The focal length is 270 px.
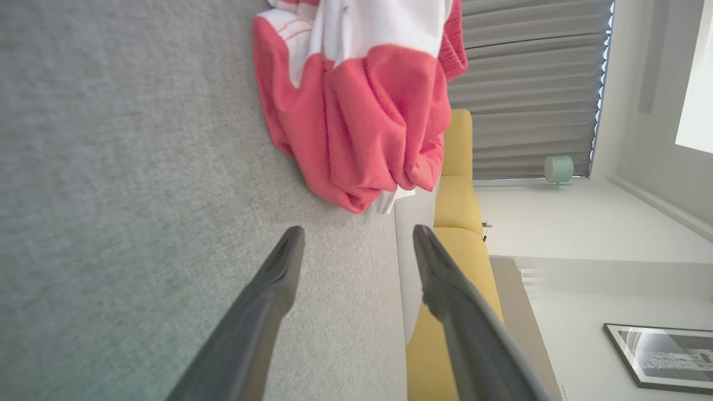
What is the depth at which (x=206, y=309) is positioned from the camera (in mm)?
122

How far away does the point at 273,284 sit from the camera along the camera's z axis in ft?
0.251

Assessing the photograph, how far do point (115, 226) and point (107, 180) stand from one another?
0.051 ft

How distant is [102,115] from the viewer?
87mm

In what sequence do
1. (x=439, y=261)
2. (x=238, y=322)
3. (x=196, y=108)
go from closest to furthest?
(x=238, y=322), (x=439, y=261), (x=196, y=108)

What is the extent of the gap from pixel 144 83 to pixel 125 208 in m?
0.048

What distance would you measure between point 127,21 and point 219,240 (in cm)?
9.3

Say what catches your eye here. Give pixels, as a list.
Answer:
- garment (361,112)

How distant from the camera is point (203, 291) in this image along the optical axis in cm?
12.1

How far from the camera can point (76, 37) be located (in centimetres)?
7.9

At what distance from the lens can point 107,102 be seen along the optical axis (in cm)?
8.8

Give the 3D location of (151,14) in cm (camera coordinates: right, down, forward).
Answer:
(-8.0, -7.7, 10.2)

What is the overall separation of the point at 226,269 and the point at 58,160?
76mm

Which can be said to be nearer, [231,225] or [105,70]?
[105,70]

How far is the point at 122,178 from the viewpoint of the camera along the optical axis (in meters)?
0.092

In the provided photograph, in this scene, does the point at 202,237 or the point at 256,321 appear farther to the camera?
the point at 202,237

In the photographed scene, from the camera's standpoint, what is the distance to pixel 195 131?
0.119 meters

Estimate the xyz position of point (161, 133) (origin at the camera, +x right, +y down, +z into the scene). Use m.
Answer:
(-0.077, -0.031, 0.106)
